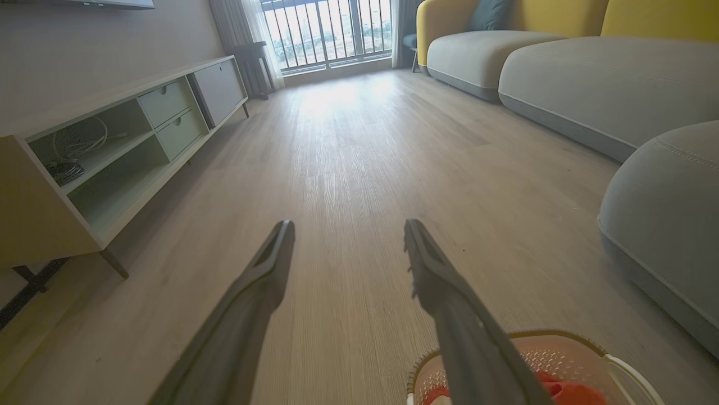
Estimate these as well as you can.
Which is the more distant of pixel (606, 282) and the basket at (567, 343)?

I think pixel (606, 282).

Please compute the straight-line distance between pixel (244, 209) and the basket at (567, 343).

I'd say 111 cm.

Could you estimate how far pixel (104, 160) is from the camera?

Estimated at 90 cm.

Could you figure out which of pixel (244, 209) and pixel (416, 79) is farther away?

Pixel (416, 79) is farther.

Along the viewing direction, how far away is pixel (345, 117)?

204 cm or so.

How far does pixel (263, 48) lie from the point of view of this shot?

I'd say 304 cm.

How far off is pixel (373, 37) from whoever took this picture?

The depth is 356 cm.

